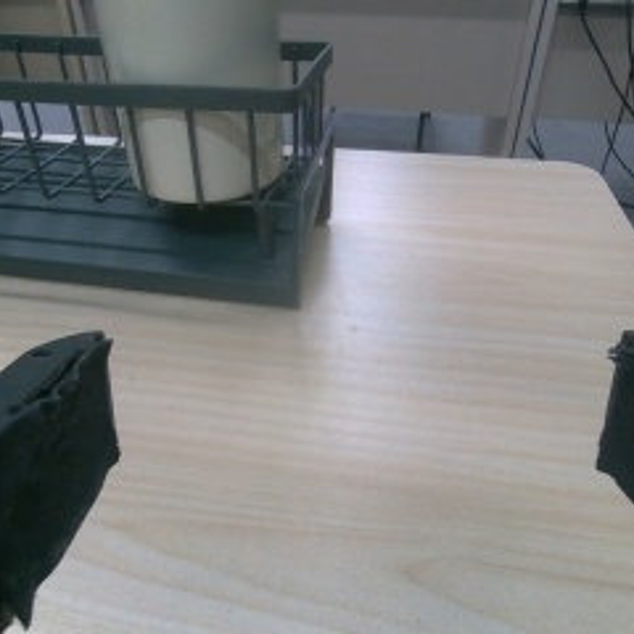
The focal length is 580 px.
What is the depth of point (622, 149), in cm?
147.8
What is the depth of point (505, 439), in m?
0.217
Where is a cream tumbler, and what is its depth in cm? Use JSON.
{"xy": [188, 43], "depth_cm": 22.8}
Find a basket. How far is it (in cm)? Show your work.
Position in the image: (9, 191)
Endpoints: (69, 280), (76, 37)
Apparent size = √((76 - 69)² + (280 - 37)²) = 243 px
Real size ≈ 13.8 cm
Distance = focal length × real size / apparent size = 580 × 13.8 / 243 = 32.9 cm
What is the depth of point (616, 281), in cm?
30.3
